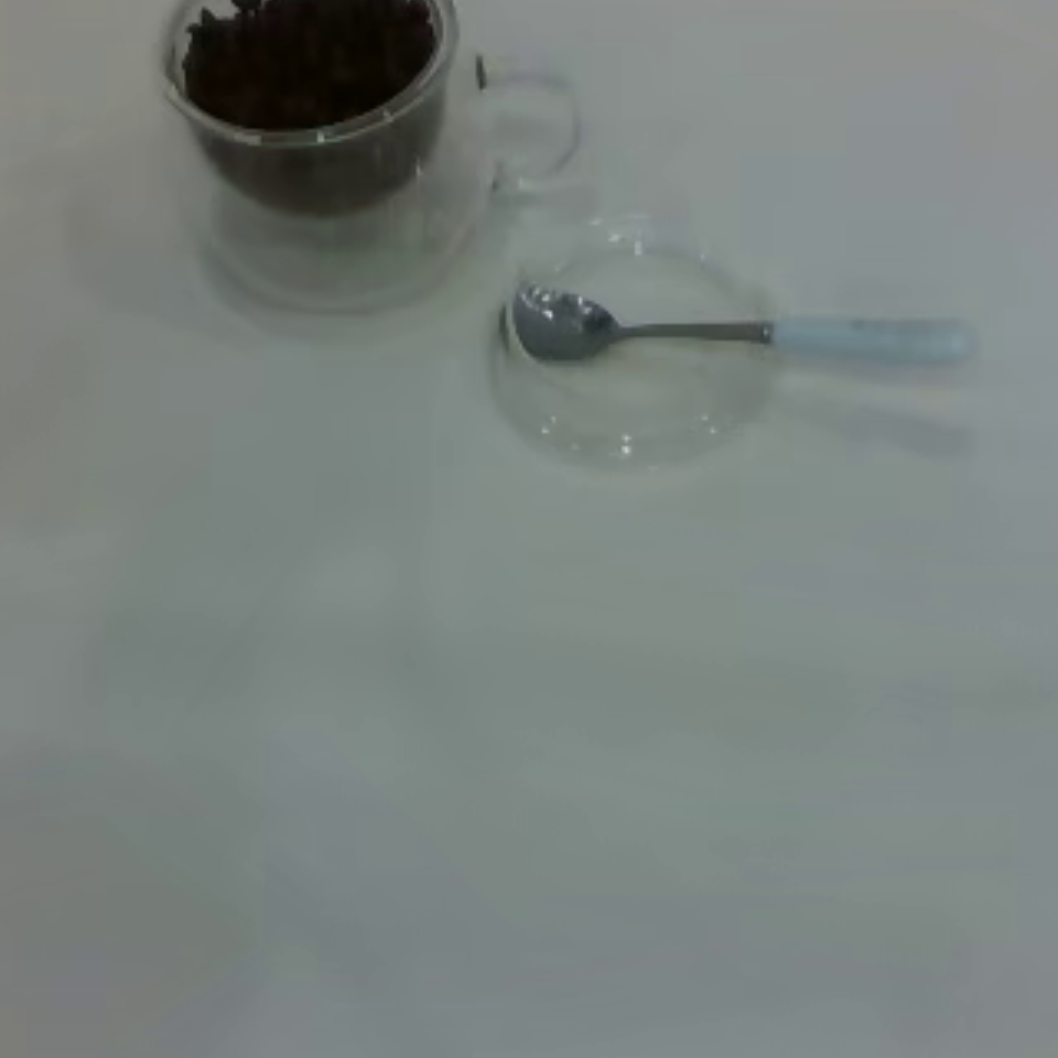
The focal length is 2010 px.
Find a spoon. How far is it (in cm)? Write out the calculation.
Location: (563, 328)
Edges: (512, 321), (963, 359)
Apparent size = sqrt((963 - 512)**2 + (359 - 321)**2) = 453 px
Physical size ~ 13.4 cm
Depth = focal length * physical size / apparent size = 2010 * 13.4 / 453 = 59.5 cm
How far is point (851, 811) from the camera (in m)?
0.520
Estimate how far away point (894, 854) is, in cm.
51.3
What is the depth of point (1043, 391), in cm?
58.5
